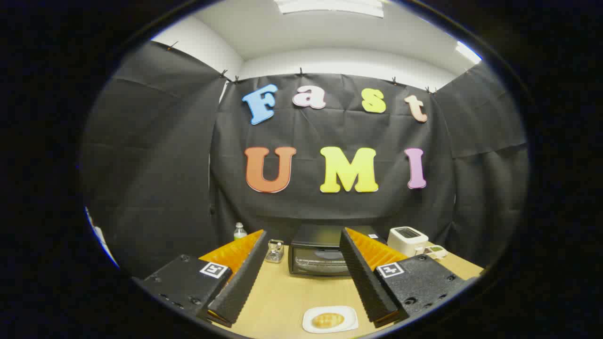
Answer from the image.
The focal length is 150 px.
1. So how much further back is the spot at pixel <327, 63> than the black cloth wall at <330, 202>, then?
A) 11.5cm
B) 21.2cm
B
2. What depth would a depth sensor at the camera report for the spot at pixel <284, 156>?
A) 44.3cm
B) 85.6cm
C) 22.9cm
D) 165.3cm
B
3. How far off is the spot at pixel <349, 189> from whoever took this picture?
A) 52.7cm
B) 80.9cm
B
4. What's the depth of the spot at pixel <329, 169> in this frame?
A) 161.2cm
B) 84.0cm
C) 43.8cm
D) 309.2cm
B
